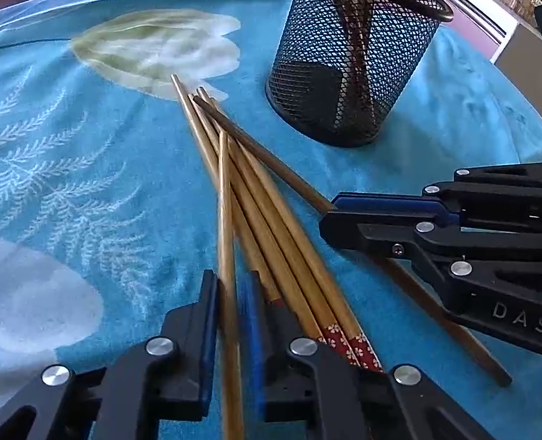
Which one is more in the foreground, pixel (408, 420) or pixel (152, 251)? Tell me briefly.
That's pixel (408, 420).
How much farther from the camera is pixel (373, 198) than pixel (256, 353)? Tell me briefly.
That's about 64 millimetres.
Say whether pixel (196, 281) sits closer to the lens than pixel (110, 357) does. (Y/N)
N
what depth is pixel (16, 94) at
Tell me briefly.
About 149 millimetres from the camera.
